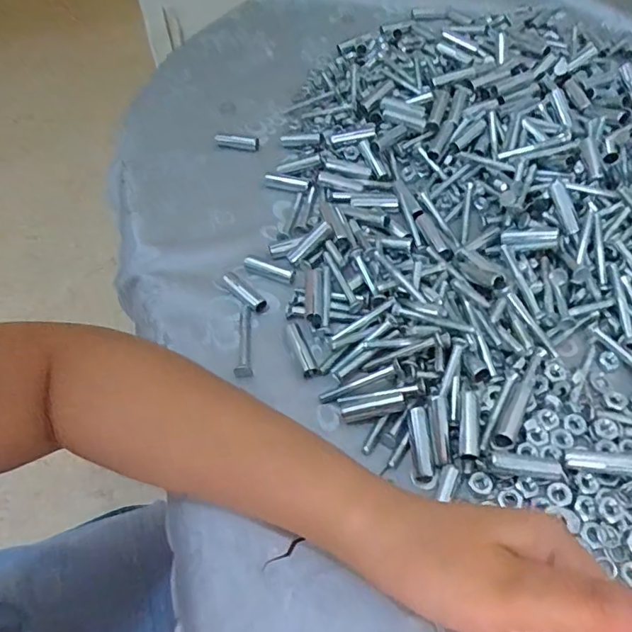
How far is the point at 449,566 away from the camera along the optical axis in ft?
0.648

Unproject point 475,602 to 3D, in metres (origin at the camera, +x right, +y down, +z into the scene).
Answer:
(0.059, 0.105, 0.193)

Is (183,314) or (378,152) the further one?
(378,152)

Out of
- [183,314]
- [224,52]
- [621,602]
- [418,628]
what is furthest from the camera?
[224,52]

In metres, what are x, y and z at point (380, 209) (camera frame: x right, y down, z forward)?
(0.052, -0.086, 0.421)

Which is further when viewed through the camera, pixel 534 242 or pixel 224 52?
pixel 224 52

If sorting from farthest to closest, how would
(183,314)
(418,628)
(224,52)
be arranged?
(224,52) → (183,314) → (418,628)

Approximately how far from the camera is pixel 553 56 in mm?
490

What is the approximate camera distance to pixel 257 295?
1.255ft

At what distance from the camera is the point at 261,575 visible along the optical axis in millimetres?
279

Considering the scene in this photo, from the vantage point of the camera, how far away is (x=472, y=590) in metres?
0.193

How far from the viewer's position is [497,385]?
0.329m

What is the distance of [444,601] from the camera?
0.649 feet

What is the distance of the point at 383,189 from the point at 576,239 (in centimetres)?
15.5

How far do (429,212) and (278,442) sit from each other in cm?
24.8

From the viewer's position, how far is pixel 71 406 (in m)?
0.291

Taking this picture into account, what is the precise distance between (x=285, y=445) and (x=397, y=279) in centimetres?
15.3

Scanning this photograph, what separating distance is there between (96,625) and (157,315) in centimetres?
26.0

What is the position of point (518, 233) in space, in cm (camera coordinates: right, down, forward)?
(15.0, -6.1, 38.8)

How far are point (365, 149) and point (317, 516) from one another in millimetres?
319

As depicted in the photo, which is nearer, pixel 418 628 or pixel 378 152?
pixel 418 628

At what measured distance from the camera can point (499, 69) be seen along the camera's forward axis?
1.598 feet

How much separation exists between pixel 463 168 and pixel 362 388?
0.221 meters
